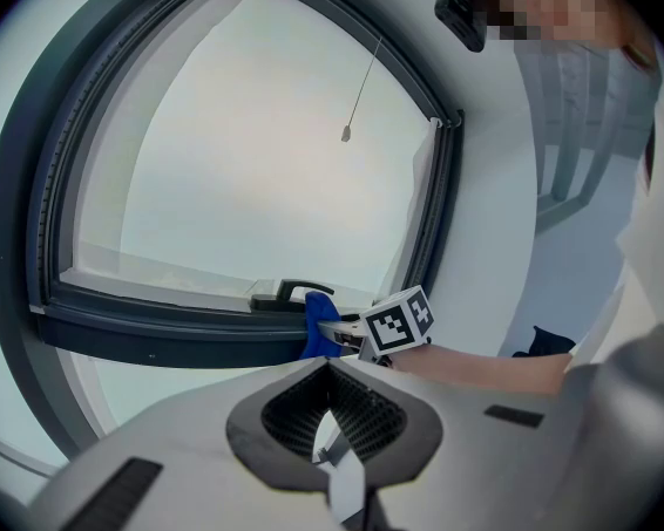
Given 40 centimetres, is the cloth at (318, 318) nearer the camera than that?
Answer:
yes
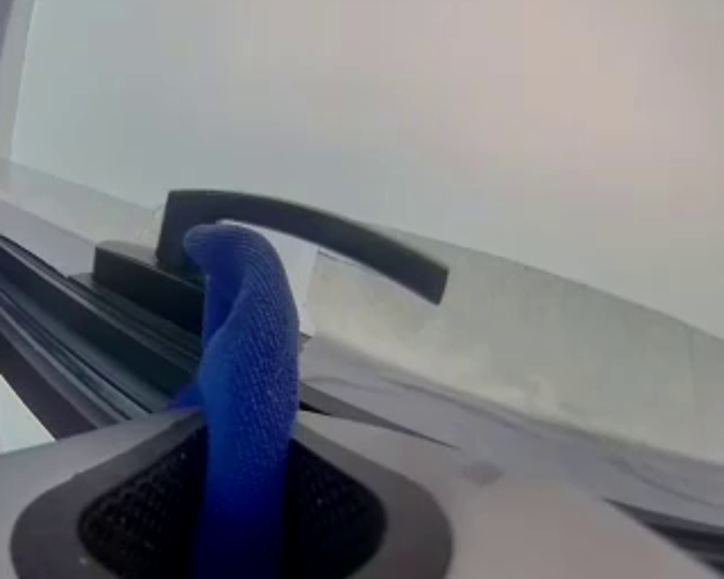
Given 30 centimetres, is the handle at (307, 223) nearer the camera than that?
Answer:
yes
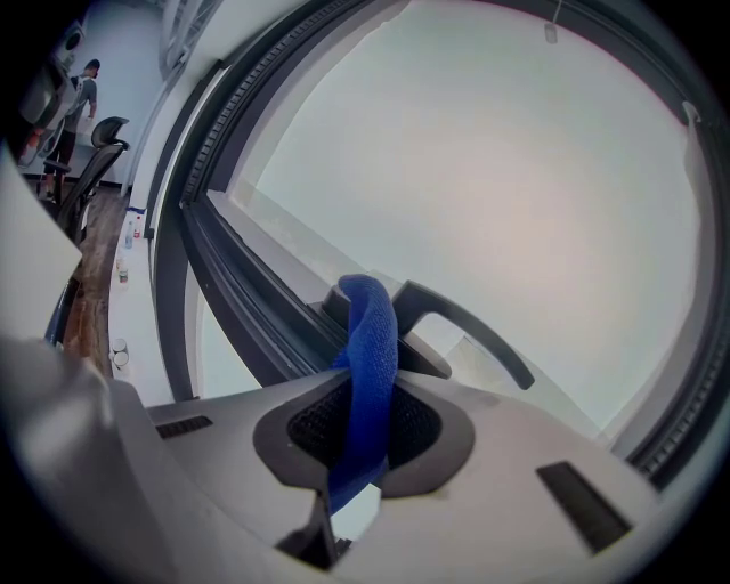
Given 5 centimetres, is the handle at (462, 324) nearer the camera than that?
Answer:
no
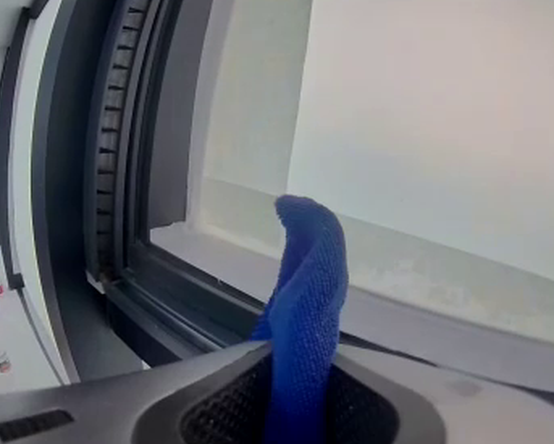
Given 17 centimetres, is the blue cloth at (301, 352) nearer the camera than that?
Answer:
yes
